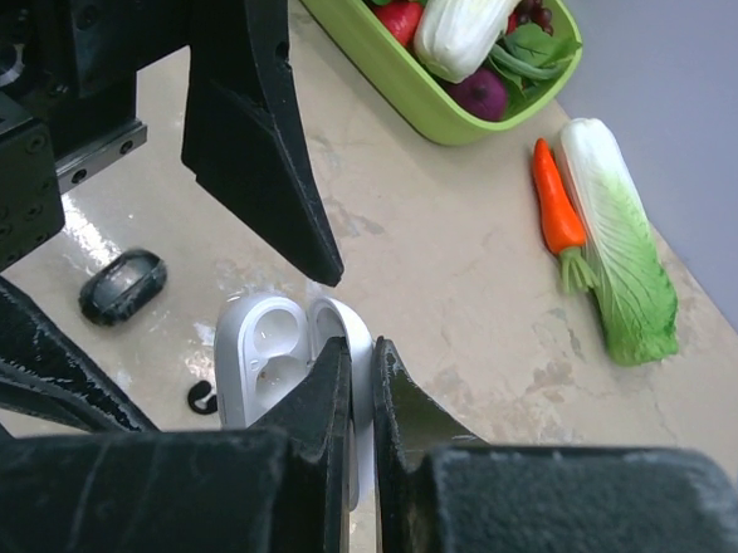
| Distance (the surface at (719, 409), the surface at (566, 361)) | 271 millimetres |
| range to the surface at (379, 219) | 497 millimetres |
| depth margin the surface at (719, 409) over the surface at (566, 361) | 92 millimetres |
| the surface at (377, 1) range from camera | 466 millimetres |
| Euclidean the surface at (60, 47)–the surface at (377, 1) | 410 millimetres |
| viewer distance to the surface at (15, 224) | 138 millimetres |
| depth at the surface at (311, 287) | 445 millimetres |
